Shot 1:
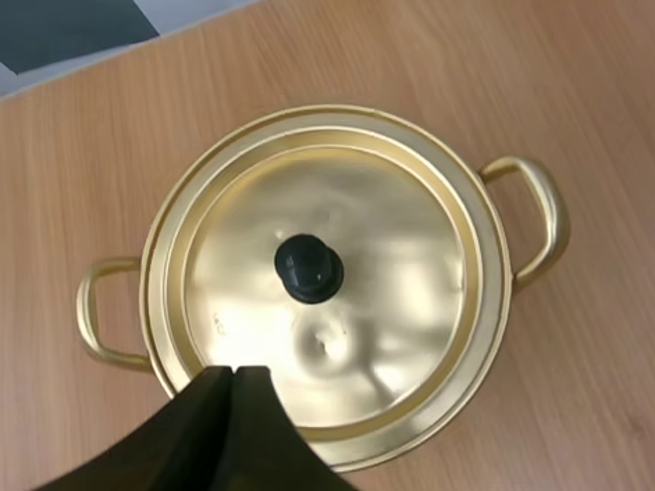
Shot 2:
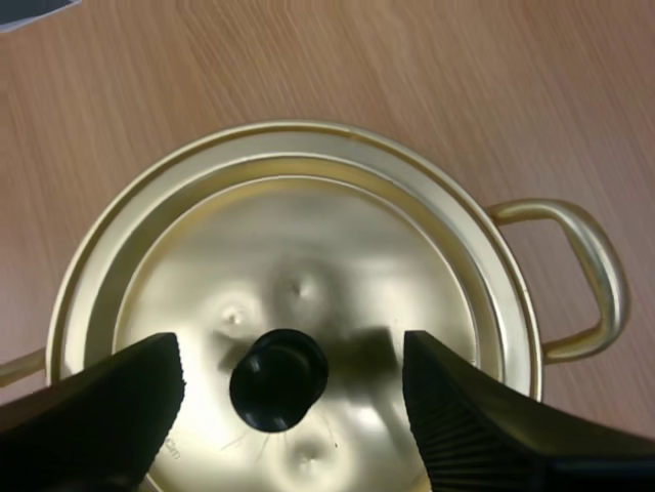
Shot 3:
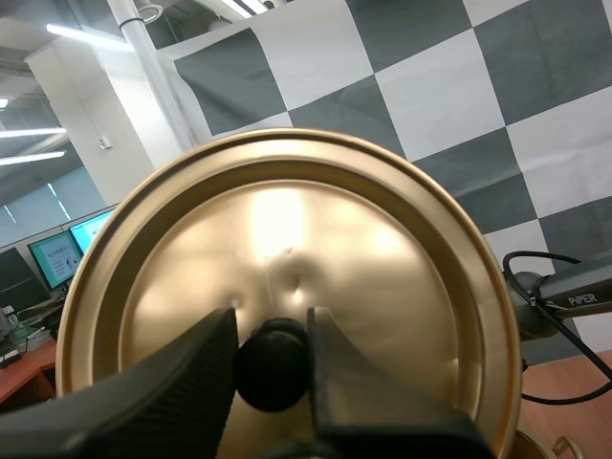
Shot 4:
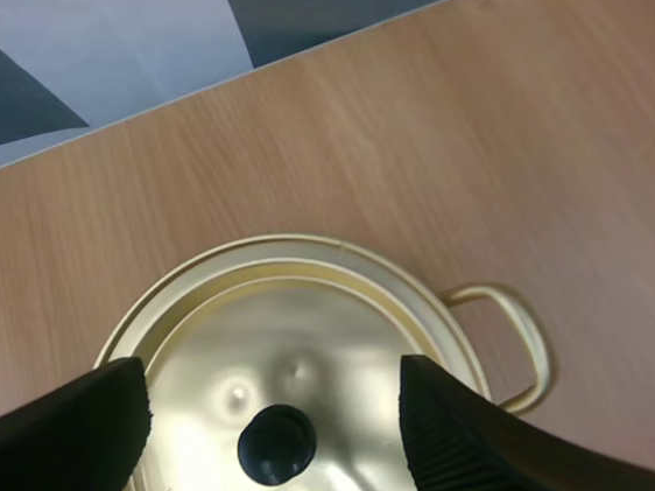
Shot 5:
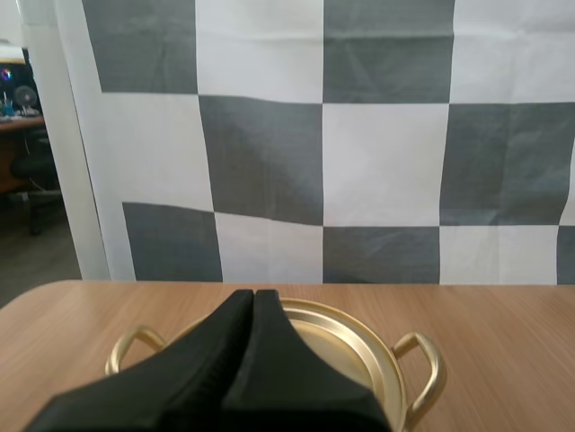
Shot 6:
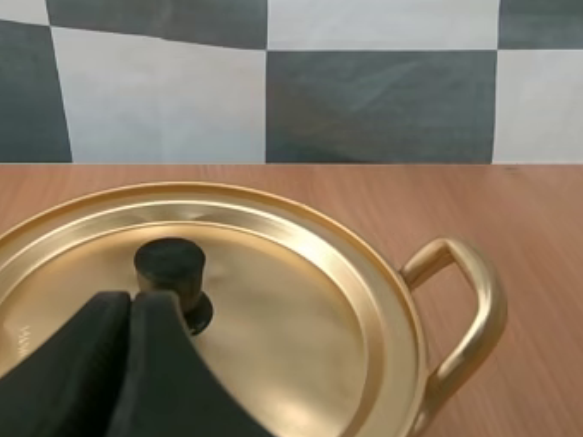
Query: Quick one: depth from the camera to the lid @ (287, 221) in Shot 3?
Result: 15.5cm
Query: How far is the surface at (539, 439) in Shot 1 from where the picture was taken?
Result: 27.7cm
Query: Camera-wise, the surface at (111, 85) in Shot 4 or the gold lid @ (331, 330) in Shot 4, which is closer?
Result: The gold lid @ (331, 330) in Shot 4
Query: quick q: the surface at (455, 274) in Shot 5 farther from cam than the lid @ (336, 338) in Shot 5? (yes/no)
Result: Yes
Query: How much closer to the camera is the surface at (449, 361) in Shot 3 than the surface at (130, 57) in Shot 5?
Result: 29.3cm
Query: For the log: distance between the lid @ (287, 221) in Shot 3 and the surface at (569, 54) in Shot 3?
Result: 58.5cm
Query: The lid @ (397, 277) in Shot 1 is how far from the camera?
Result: 24.6cm
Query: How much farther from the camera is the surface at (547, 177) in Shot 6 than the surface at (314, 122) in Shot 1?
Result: 19.1cm
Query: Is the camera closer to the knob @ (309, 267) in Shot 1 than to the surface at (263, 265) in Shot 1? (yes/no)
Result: Yes
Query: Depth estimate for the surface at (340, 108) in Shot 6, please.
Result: 45.9cm
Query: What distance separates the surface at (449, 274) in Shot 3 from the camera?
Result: 14.5cm
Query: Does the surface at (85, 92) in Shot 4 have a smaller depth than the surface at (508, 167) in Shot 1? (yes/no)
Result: No
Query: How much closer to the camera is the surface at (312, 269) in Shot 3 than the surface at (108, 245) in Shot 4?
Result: 14.0cm
